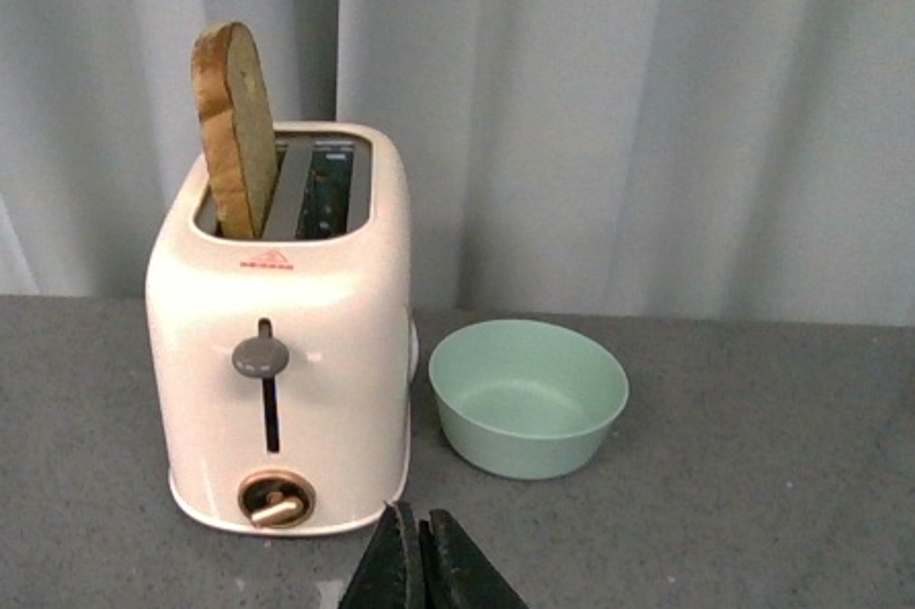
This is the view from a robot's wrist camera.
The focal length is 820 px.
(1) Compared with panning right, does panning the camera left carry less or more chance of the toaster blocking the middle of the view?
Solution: More.
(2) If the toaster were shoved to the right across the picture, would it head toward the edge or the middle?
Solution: The middle.
